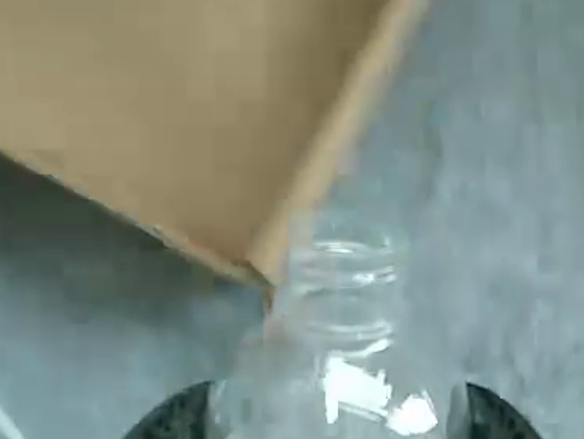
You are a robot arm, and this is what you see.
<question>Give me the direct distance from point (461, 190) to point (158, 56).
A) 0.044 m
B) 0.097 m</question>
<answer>B)</answer>
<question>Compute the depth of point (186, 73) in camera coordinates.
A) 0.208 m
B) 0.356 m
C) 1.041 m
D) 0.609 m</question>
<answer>A)</answer>
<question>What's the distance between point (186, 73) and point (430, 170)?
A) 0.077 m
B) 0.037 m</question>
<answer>A)</answer>
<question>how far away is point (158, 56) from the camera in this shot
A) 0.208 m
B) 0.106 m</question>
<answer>A)</answer>
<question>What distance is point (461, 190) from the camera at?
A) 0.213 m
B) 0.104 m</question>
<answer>A)</answer>
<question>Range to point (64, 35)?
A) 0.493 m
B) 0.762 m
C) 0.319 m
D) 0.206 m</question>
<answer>D)</answer>
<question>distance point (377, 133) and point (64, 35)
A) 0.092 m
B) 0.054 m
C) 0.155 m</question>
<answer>A)</answer>
